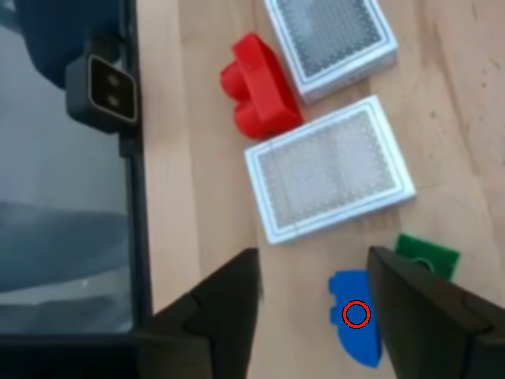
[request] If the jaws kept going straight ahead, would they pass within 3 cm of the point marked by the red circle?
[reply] nope
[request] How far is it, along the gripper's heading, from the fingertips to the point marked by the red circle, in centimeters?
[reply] around 5.2 cm
